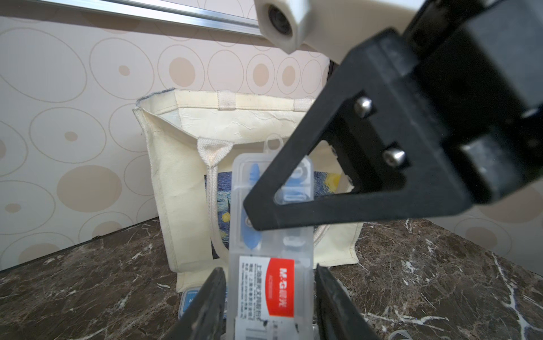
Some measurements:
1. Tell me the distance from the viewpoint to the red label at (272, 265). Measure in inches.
Looking through the camera, the red label at (272, 265) is about 3.5 in away.
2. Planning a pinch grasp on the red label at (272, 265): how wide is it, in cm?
Edge to edge, the red label at (272, 265) spans 1.3 cm.
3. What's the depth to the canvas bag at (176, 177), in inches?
In this image, the depth of the canvas bag at (176, 177) is roughly 9.7 in.
